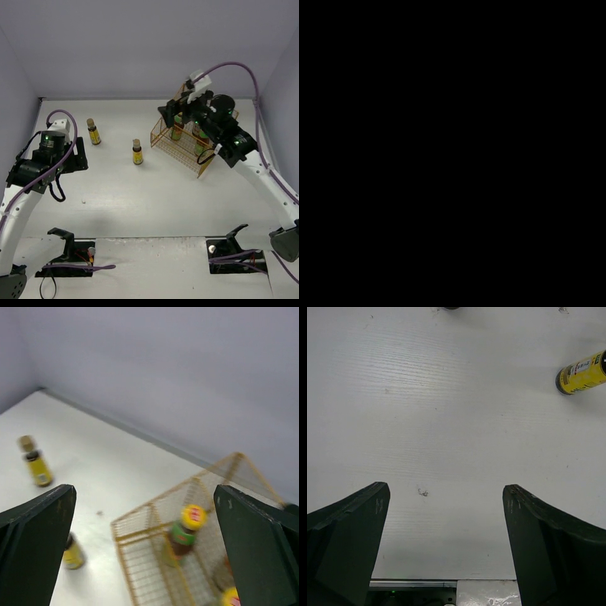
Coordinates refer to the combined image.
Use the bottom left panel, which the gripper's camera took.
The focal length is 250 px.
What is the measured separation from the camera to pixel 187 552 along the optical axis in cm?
39.2

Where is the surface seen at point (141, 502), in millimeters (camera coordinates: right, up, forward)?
(-19, -111, 589)

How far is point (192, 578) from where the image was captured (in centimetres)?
48.3

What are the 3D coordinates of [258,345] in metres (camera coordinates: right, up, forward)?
(0.196, 0.200, 0.441)

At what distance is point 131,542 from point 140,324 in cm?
47.5

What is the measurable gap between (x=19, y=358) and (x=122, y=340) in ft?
1.378

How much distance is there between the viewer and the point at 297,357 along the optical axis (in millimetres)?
423

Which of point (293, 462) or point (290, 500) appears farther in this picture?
point (290, 500)

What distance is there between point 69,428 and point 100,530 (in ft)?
1.145

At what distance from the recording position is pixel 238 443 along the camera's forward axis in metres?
0.601

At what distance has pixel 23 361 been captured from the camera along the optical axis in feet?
2.658

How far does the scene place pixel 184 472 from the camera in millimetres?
654

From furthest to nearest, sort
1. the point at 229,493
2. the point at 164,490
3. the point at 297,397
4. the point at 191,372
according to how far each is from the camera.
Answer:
the point at 164,490
the point at 191,372
the point at 297,397
the point at 229,493

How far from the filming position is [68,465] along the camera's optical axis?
65.1 centimetres

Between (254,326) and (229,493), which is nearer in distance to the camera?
(229,493)

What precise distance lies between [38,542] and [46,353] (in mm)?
806

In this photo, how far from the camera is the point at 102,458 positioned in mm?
672
